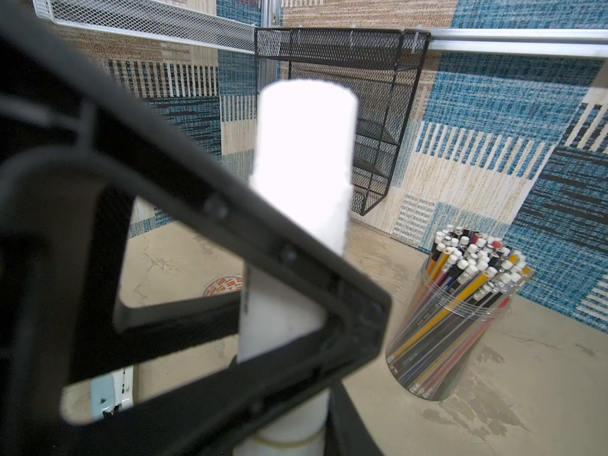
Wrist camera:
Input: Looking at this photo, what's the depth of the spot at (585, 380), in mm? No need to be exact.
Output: 395 millimetres.
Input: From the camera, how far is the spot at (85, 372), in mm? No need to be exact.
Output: 61 millimetres.
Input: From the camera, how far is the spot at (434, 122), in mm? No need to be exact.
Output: 551 millimetres.
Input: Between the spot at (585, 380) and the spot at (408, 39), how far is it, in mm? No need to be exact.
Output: 556 millimetres.
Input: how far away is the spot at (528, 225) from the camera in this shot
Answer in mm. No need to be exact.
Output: 523 millimetres.
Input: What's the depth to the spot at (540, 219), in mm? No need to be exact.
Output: 511 millimetres.
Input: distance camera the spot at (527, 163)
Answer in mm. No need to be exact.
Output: 496 millimetres.
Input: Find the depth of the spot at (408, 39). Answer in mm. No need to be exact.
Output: 477 millimetres.
